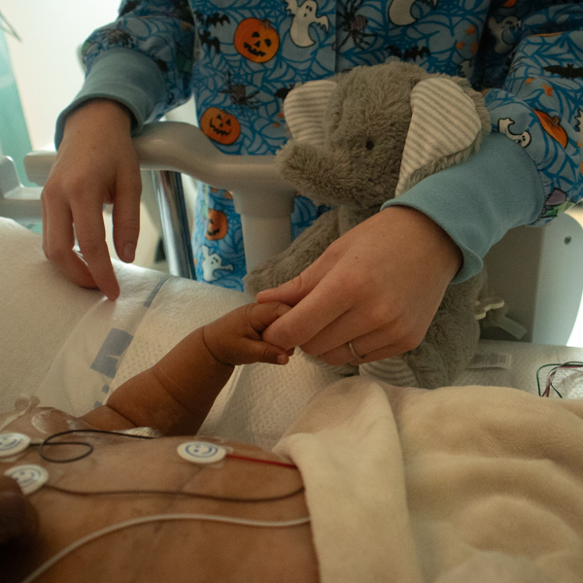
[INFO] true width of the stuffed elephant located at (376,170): 18.7 cm
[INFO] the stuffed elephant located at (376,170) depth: 49.3 cm
